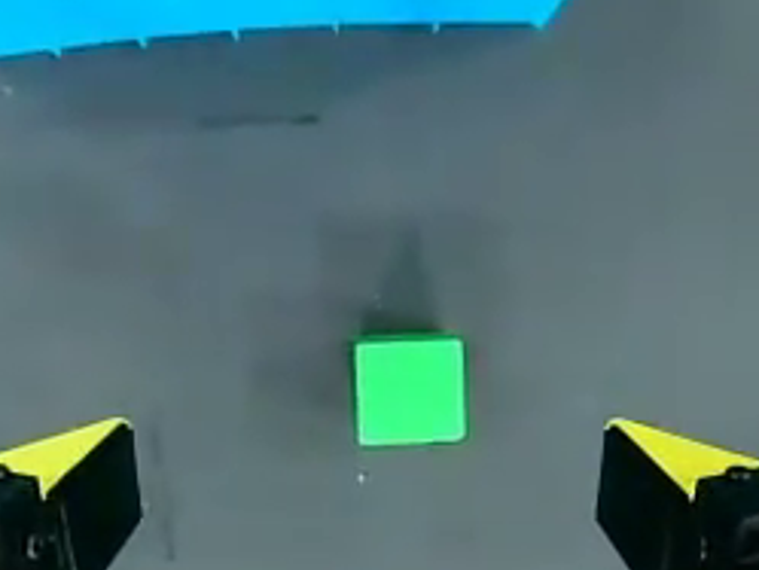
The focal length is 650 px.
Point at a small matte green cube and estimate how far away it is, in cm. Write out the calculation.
Pixel: (409, 379)
Endpoints: (355, 391), (464, 391)
Span in the image = 464 - 355 = 109 px
Real span ~ 3.0 cm
Depth = focal length * real span / span in the image = 650 * 3.0 / 109 = 17.9 cm
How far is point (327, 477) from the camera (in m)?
0.193
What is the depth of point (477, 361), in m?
0.201
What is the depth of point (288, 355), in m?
0.199
